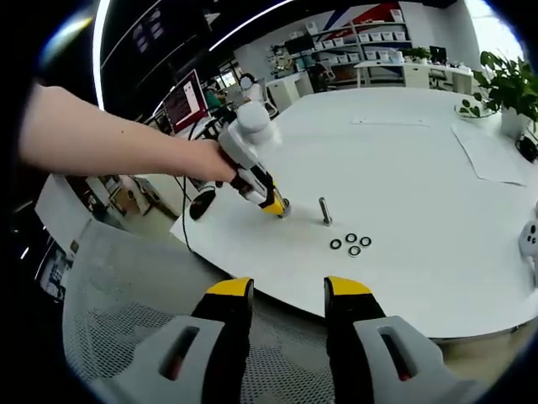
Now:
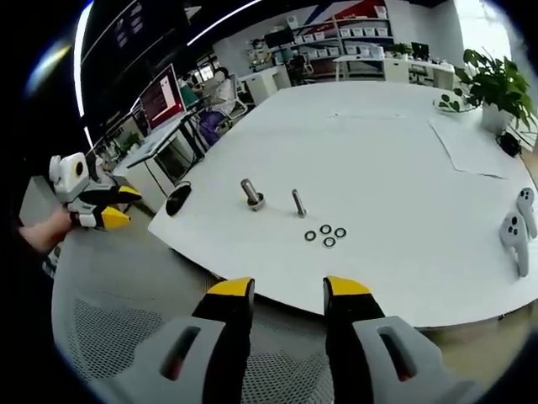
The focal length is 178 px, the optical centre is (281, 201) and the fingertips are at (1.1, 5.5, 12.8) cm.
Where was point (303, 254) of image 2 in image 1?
[328, 263]
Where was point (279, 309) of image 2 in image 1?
[291, 313]
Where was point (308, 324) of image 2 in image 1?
[320, 329]
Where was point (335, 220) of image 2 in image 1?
[360, 228]
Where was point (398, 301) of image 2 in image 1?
[415, 312]
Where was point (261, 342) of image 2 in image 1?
[272, 344]
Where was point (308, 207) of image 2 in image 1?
[333, 215]
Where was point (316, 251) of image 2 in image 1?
[340, 260]
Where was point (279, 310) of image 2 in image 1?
[291, 313]
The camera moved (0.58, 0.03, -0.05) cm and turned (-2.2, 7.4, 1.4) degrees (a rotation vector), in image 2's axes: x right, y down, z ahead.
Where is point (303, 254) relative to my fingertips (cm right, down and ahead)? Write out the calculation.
Same point in image 1: (328, 263)
Lens distortion: small
With the camera's turn undone = (328, 263) rotated by (2.2, -7.4, -1.4) degrees = (305, 253)
Shift in x = 305 - 303 = 2 px, too small to triangulate
Estimated depth ≈ 26.5 cm
Right of the camera ≈ 3.5 cm
Down from the camera ≈ 8.3 cm
Offset = (right, down, depth) - fingertips = (3.5, 8.3, 26.5) - (1.1, 5.5, 12.8) = (2.4, 2.8, 13.7) cm
Would the fingertips close on that exact spot? no
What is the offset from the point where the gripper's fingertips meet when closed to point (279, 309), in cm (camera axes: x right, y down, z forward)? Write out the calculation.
Same point in image 1: (291, 313)
Lens distortion: too large to triangulate
Estimated depth ≈ 22.0 cm
Right of the camera ≈ -0.2 cm
Down from the camera ≈ 15.4 cm
Offset = (right, down, depth) - fingertips = (-0.2, 15.4, 22.0) - (1.1, 5.5, 12.8) = (-1.3, 9.9, 9.2) cm
Would the fingertips close on that exact spot? no
